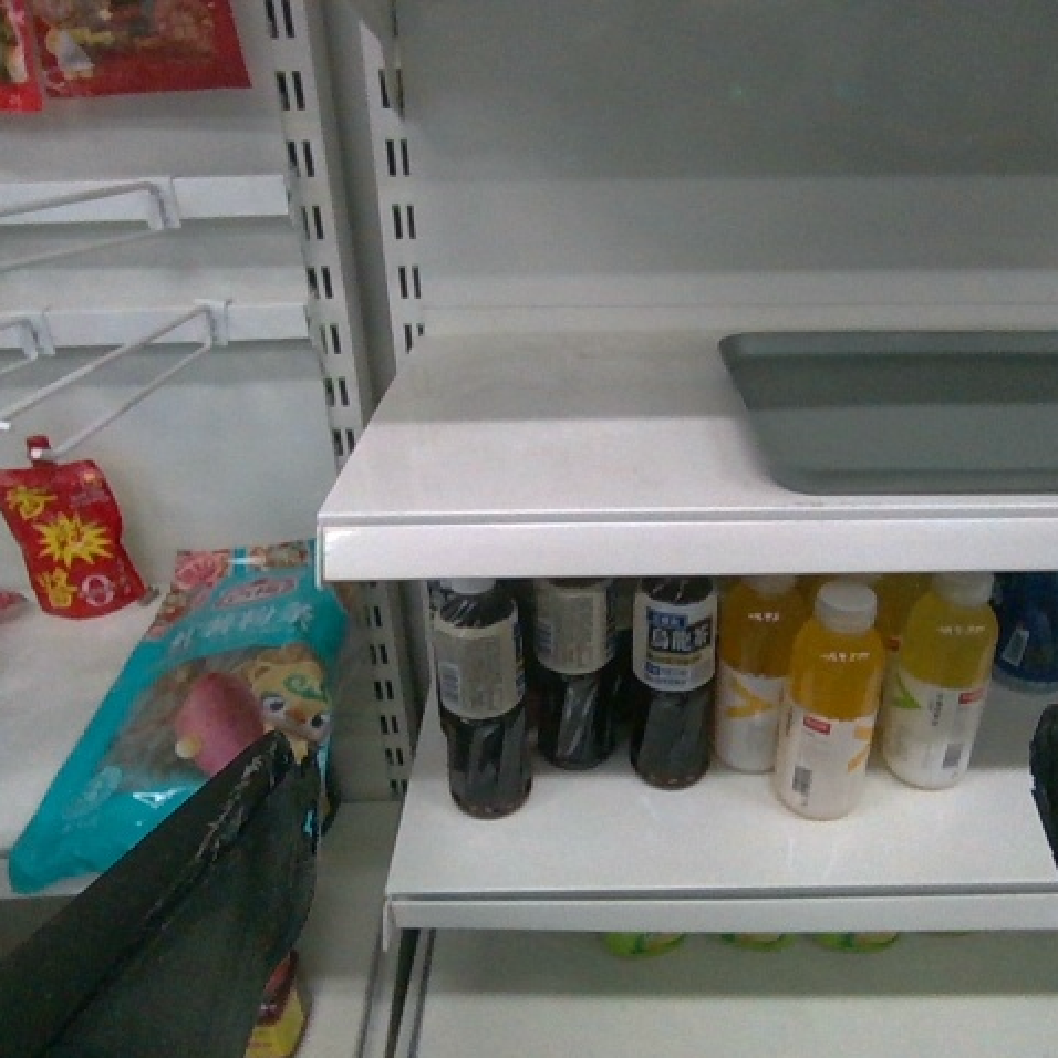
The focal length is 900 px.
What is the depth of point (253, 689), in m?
0.659
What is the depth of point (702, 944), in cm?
84.4
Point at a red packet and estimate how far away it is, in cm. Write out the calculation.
Pixel: (67, 538)
Edge pixels: (28, 440), (105, 614)
Size in pixels = √((105 - 28)² + (614 - 440)²) = 190 px
Real size ≈ 17.2 cm
Depth = focal length · real size / size in pixels = 900 · 17.2 / 190 = 81.5 cm
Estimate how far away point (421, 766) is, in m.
0.728
